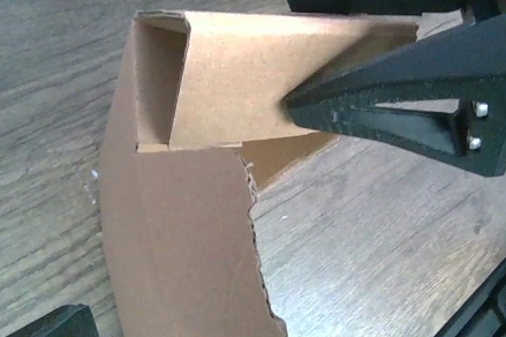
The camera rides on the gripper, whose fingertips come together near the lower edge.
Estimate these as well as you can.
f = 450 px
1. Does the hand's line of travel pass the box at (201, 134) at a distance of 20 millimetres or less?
No
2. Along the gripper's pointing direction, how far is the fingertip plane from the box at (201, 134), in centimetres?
7.2
